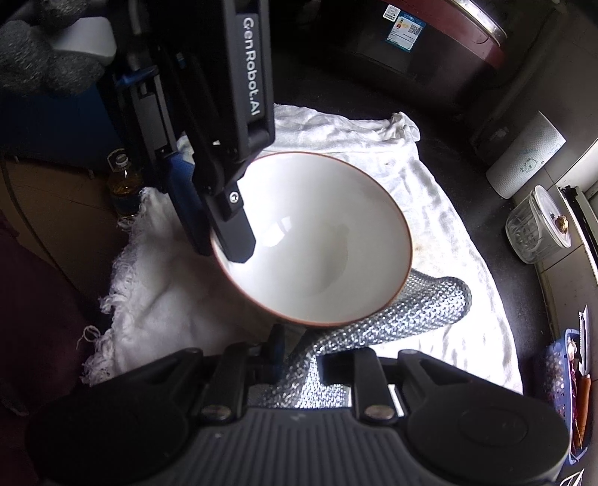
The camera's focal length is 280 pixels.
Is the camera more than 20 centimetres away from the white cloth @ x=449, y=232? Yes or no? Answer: Yes.
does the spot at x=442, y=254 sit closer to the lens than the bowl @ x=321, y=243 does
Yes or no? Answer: No.
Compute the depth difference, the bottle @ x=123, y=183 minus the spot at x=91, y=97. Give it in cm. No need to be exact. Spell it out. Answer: Twenty-five centimetres.
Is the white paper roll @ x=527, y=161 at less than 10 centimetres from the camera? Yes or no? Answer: No.
